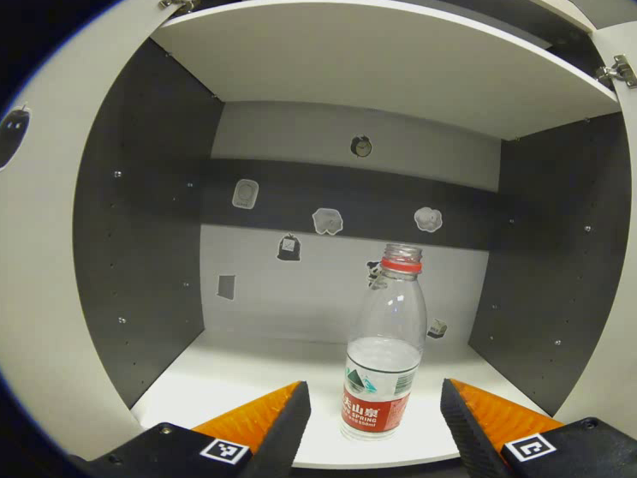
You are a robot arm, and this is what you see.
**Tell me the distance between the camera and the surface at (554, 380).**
190 mm.

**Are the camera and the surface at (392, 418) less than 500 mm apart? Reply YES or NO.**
YES.

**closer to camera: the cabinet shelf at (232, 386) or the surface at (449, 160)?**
The cabinet shelf at (232, 386).

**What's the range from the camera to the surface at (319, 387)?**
309 mm.

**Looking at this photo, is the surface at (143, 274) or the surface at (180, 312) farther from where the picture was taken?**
The surface at (180, 312).

